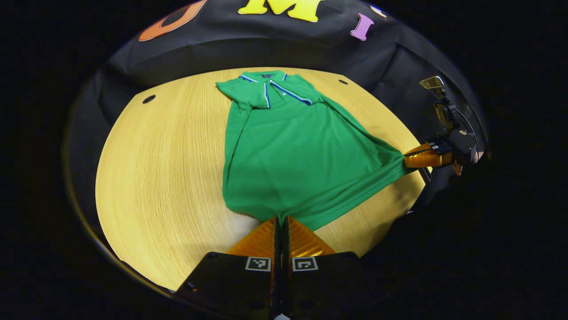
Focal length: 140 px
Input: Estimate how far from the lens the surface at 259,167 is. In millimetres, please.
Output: 196 millimetres
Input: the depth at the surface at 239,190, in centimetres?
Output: 17.3 centimetres
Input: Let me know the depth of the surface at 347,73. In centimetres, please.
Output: 61.3 centimetres
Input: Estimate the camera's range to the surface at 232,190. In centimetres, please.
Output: 17.2 centimetres
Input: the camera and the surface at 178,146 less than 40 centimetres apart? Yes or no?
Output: Yes
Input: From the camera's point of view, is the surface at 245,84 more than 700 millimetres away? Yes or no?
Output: No
